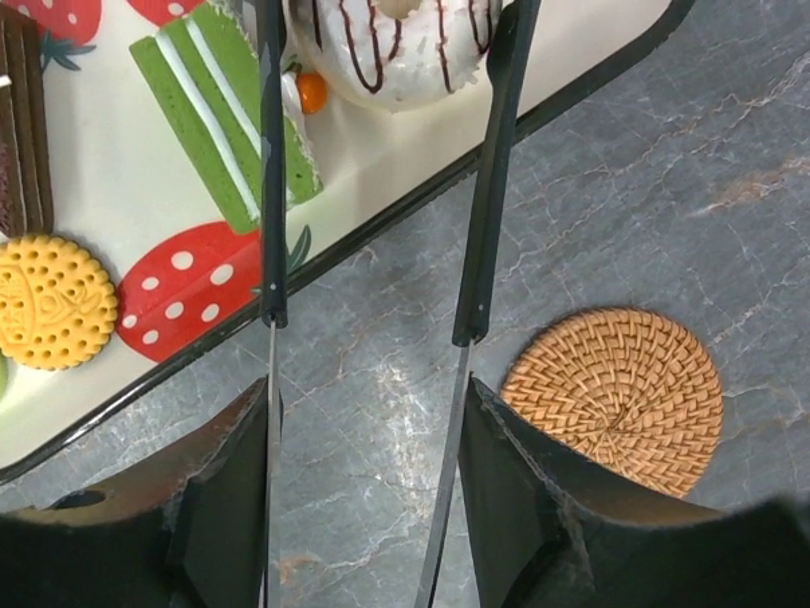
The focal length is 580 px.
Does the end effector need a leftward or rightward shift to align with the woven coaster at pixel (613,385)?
right

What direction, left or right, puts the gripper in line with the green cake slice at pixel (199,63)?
left

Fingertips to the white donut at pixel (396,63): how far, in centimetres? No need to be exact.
approximately 10 centimetres

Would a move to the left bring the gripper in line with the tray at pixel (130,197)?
yes

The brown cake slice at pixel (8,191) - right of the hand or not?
no

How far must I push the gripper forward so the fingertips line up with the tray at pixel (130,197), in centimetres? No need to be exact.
approximately 8 centimetres

